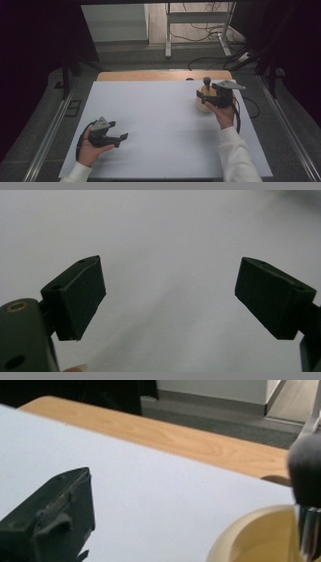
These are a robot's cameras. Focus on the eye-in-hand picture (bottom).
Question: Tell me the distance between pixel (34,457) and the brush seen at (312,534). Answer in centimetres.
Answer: Estimated: 39.3 centimeters.

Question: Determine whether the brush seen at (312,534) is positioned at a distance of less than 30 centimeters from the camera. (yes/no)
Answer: Yes.

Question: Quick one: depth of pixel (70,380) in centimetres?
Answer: Pixel (70,380) sits about 147.7 centimeters away.

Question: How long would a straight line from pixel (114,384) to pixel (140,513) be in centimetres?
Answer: Approximately 127.8 centimeters.

